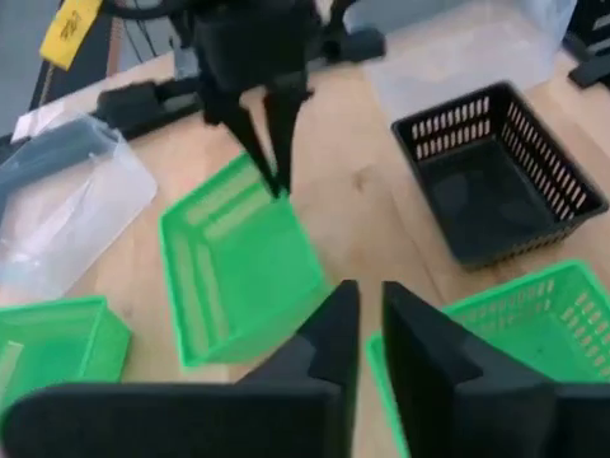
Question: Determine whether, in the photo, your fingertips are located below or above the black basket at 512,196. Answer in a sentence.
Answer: The fingertips appear below the black basket at 512,196 in the photo.

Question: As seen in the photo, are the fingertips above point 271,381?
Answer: Yes.

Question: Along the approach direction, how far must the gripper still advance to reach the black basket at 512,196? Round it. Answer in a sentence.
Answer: The approach-axis offset between the TCP and the black basket at 512,196 is 25cm.

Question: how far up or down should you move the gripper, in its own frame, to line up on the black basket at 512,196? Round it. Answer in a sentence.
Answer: In the gripper frame, the vertical correction needed to align with the black basket at 512,196 is 4cm down.

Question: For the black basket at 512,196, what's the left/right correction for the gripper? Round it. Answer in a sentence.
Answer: Centering the tool tip on the black basket at 512,196 calls for a sideways translation of 15cm to the right.

